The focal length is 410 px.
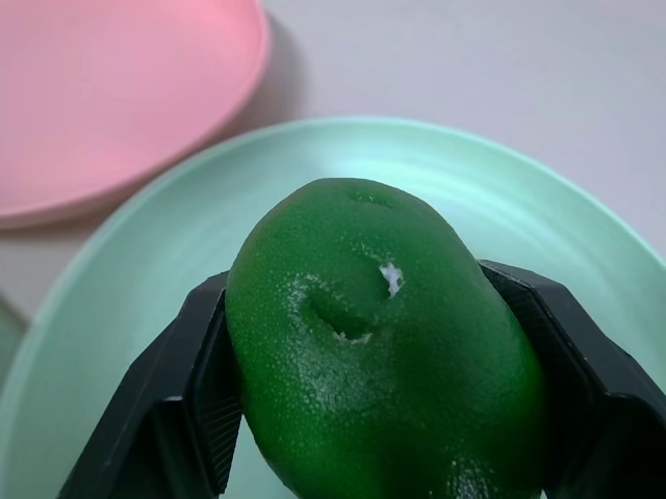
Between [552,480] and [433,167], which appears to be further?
[433,167]

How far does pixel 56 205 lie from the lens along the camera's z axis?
14.1cm

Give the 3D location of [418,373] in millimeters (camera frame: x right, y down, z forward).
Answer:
(13, 18, 59)

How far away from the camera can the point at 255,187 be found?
157 millimetres

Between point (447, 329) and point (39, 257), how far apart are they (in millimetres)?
139

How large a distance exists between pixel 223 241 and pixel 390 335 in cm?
9.9

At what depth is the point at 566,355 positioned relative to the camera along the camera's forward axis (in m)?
0.06

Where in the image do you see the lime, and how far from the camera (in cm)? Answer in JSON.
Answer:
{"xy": [380, 348], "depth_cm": 6.0}

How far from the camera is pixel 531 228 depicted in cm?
16.1

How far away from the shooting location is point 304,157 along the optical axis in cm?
16.5

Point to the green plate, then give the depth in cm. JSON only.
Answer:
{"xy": [126, 281], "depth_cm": 13.4}

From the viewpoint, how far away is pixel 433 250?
0.07m

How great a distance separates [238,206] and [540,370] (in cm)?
11.6

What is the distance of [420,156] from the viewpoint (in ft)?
0.56

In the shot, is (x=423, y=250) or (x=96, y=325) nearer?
(x=423, y=250)

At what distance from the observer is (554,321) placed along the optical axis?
0.07m

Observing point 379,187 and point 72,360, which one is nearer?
point 379,187

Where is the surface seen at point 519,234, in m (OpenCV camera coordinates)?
(0.075, -0.006, 0.160)
